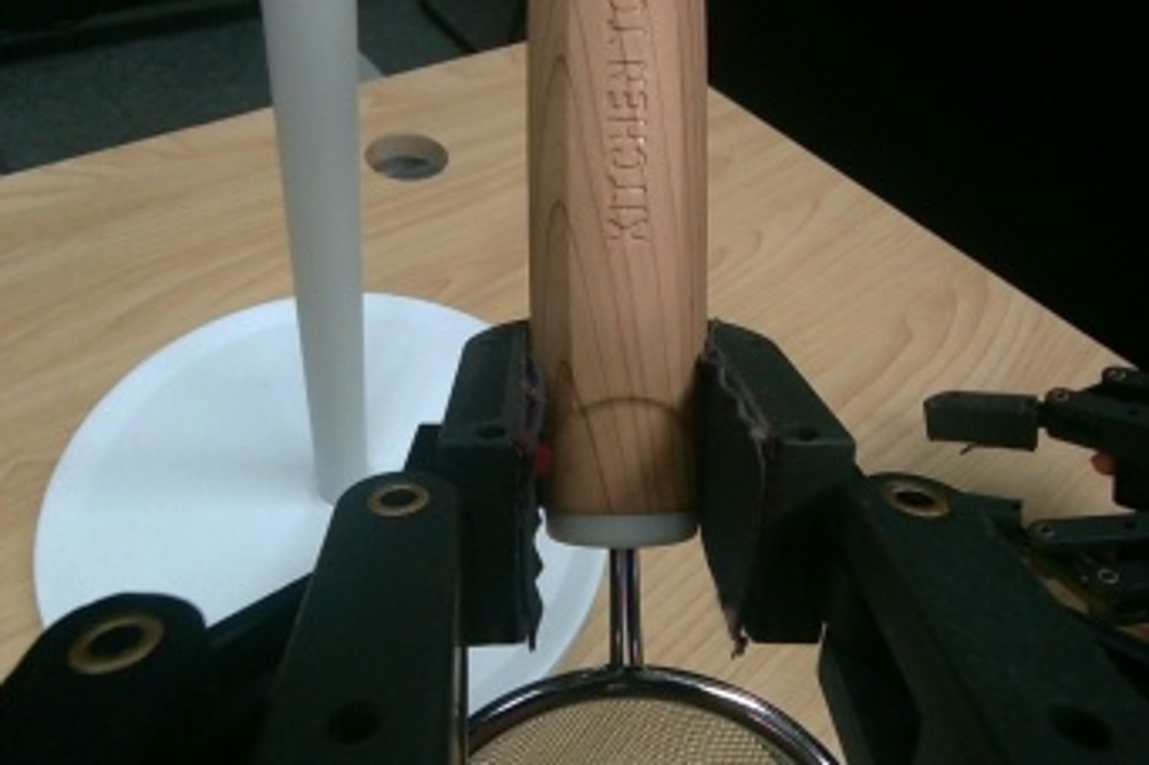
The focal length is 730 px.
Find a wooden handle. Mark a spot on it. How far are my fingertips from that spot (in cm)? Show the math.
Where the fingertips would meet: pixel (612, 402), depth ≈ 11.2 cm
Wooden handle: pixel (618, 5), depth ≈ 9.8 cm
Forward = object depth - fingertip depth = 9.8 - 11.2 = -1.4 cm
Right of the fingertips ≈ 0.0 cm
Down from the fingertips ≈ -5.4 cm
Straight-line distance = sqrt(forward^2 + right^2 + down^2) = sqrt((-1.4)^2 + 0.0^2 + (-5.4)^2) = 5.6 cm
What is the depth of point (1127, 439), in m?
0.265
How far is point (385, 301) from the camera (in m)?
0.346
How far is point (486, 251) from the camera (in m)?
0.394
